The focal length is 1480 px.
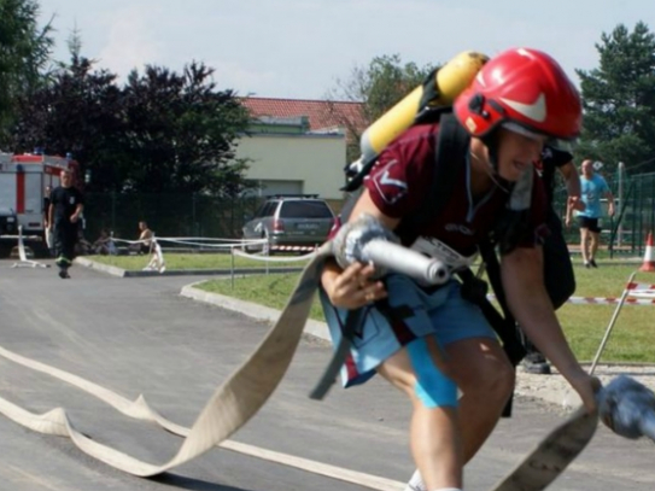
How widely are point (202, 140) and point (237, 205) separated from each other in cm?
249

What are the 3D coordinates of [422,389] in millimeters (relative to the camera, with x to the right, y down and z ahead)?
(311, 468, 4829)

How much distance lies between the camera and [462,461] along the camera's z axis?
4888 millimetres

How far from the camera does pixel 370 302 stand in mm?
4720

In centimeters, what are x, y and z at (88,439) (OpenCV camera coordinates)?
(-122, 99, 758)

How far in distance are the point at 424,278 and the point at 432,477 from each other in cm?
83

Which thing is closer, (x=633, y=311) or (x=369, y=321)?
(x=369, y=321)

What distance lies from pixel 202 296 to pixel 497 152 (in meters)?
15.9

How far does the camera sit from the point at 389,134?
205 inches

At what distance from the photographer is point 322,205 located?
131ft

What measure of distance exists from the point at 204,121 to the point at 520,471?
4472cm

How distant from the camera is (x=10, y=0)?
61.6 meters

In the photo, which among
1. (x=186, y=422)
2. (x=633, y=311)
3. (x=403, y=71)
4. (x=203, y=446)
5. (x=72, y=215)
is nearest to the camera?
(x=203, y=446)

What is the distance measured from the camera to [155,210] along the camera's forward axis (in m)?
48.3

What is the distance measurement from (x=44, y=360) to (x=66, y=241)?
41.8 ft

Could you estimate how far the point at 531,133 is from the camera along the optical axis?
181 inches

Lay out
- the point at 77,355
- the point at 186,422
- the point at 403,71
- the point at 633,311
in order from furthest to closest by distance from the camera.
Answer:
the point at 403,71
the point at 633,311
the point at 77,355
the point at 186,422

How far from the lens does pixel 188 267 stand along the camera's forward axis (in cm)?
2917

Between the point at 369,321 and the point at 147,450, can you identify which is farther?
the point at 147,450

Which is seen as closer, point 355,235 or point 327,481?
point 355,235

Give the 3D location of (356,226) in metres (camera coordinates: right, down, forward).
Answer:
(0.09, -0.06, 4.64)

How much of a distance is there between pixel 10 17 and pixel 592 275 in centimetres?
4233

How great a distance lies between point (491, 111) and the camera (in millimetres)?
4603
